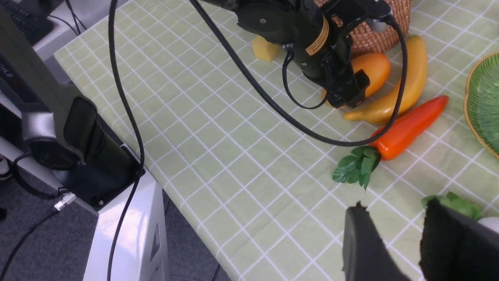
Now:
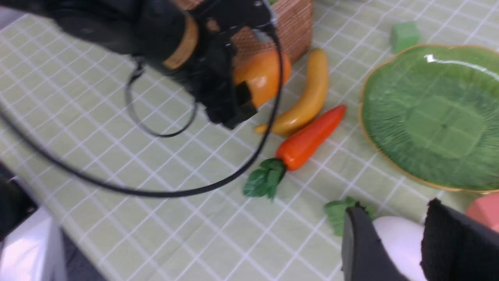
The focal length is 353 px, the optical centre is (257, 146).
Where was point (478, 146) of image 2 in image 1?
out of view
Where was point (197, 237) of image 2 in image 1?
[287, 215]
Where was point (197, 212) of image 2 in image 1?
[286, 191]
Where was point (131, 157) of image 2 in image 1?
[224, 135]
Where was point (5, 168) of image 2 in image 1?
[116, 135]
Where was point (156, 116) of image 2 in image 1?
[248, 98]
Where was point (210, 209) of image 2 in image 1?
[300, 190]
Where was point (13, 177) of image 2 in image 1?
[122, 144]
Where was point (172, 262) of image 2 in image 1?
[263, 235]
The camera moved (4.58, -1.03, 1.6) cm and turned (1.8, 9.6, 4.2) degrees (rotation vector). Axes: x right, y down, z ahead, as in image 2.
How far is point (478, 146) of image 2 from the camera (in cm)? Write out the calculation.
In image 1: out of view, so can't triangulate
Estimated depth ~ 49.0 cm
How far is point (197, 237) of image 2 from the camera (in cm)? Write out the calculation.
In image 1: (287, 215)
Lens distortion: small
Without the rotation = (287, 215) rotated by (-1.8, -9.6, -4.2) degrees = (233, 226)
Shift in x = 233 - 197 = 36 px
Pixels from centre = 233 - 257 = -24 px
Depth = (focal length * move right - pixels from centre * move ahead) / shift = (353 * 4.58 - (-24) * 1.6) / 36 = (1616.74 - (-38.4)) / 36 = 1655.14 / 36 = 46.0 cm
